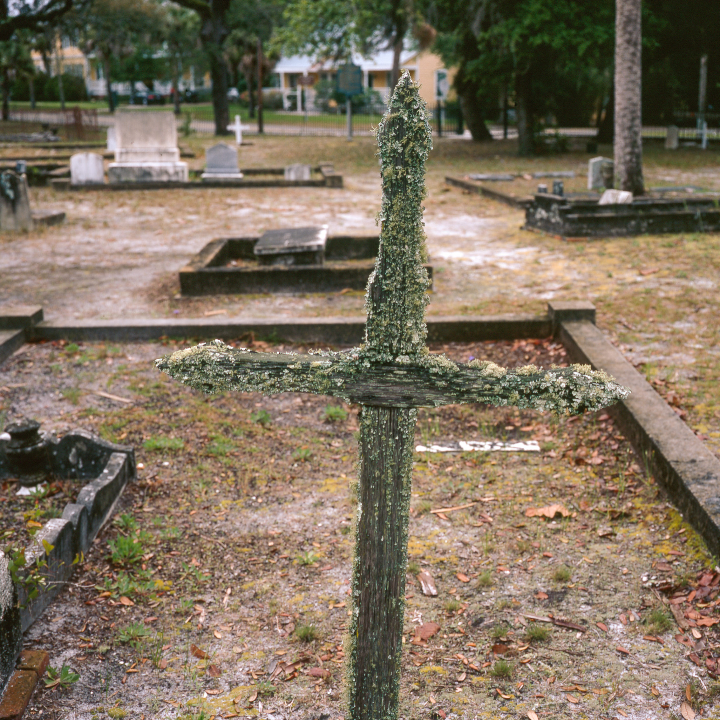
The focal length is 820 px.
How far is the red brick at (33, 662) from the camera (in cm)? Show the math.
Edge pixels: (17, 663), (48, 663)
Physical size ≈ 12.8 cm
Apparent size = 48 - 17 = 31 px
Depth = focal length × physical size / apparent size = 820 × 12.8 / 31 = 338.6 cm
